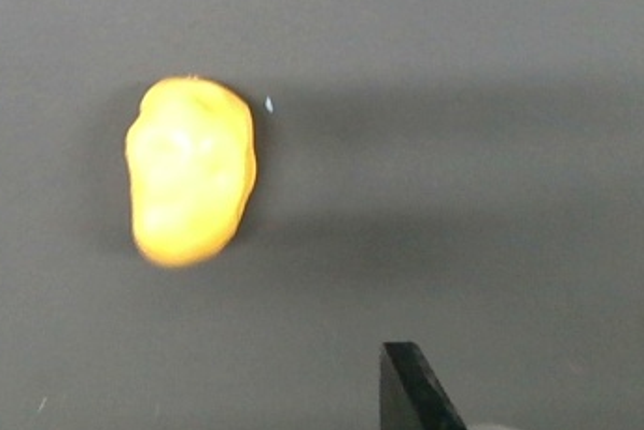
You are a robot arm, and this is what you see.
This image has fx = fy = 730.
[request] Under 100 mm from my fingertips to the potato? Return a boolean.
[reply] false
